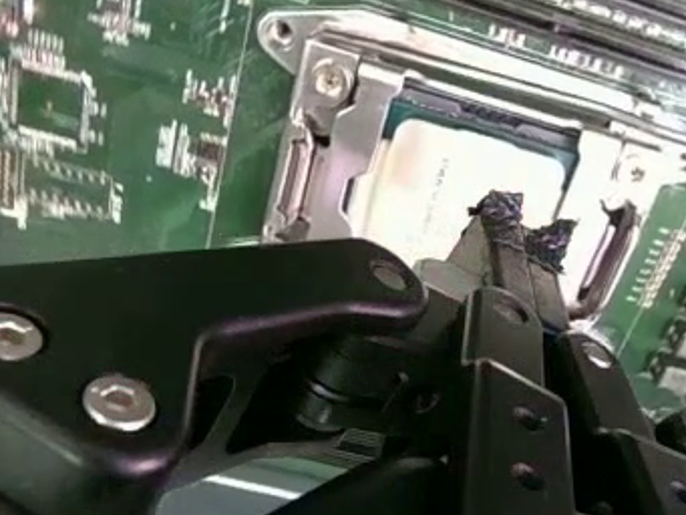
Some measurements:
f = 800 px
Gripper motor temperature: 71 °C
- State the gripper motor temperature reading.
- 71 °C
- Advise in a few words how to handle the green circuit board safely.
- Hold by the edges, avoiding static.
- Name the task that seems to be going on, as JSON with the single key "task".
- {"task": "working on a CPU socket"}
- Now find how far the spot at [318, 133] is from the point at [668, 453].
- 107 mm
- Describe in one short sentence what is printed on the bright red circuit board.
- The circuit board is green, not red, and has white markings printed on it.
